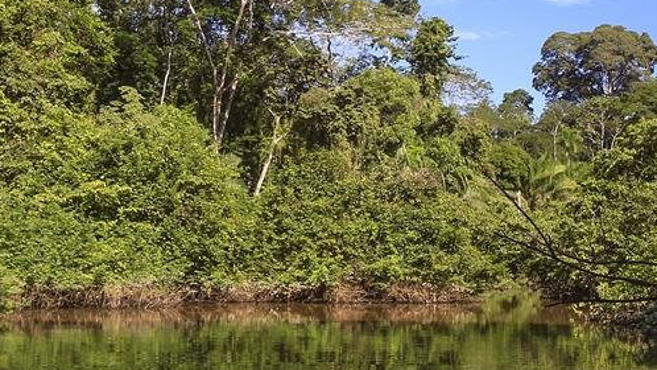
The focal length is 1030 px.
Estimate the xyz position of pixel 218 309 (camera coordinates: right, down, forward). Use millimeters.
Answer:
(-2819, 3166, 26837)

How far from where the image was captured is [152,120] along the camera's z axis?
28.5m

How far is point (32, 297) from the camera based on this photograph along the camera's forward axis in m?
23.9

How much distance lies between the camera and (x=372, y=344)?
18.4 m

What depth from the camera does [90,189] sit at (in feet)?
86.2

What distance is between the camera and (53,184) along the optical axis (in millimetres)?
26276

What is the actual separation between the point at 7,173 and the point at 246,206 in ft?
22.0

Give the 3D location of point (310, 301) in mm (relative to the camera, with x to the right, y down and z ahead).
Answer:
(-504, 3342, 30150)

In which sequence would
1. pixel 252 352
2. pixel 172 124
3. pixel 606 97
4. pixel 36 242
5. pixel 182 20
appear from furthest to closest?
pixel 606 97 → pixel 182 20 → pixel 172 124 → pixel 36 242 → pixel 252 352

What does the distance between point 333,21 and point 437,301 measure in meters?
9.62

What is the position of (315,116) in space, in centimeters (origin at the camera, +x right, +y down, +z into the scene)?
(-40, -223, 3333)

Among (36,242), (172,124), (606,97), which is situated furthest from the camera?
(606,97)

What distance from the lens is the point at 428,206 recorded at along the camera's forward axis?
29.9 meters

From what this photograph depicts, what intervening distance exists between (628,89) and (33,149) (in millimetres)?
39125

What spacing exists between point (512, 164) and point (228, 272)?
1198 cm

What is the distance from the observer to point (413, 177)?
3065 cm

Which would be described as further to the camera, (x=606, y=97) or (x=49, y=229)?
(x=606, y=97)

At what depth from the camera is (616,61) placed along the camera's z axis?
184ft

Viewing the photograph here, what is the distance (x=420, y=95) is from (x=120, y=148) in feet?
38.0

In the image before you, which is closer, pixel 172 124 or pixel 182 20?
pixel 172 124

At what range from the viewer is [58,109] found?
2705cm

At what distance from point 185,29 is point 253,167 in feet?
17.0

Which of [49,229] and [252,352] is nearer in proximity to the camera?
[252,352]
